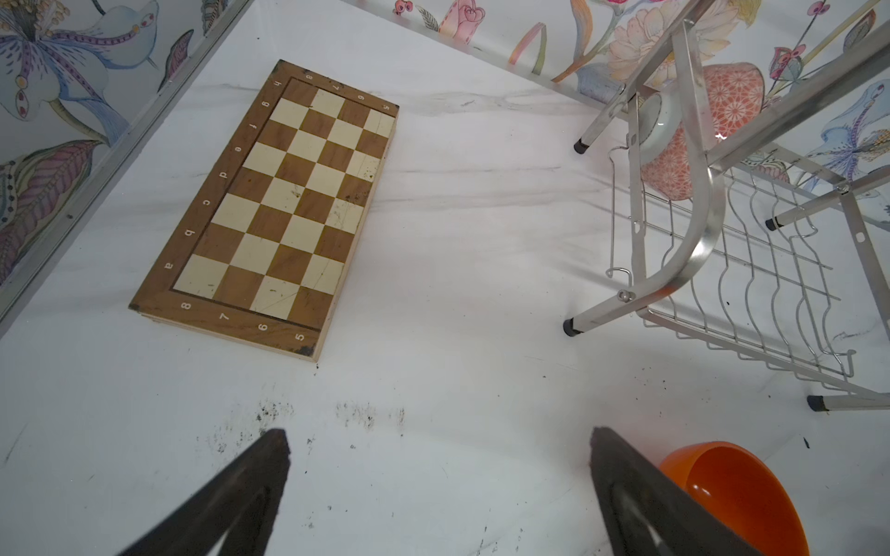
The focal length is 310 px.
jaw tips to the glossy orange bowl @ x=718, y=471 forward along the tool axis: 4.0 inches
the brown-and-cream chessboard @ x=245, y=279 fingertip range: 7.8 inches
end effector centering move for the glossy orange bowl: right: 9.3 inches; down: 6.8 inches
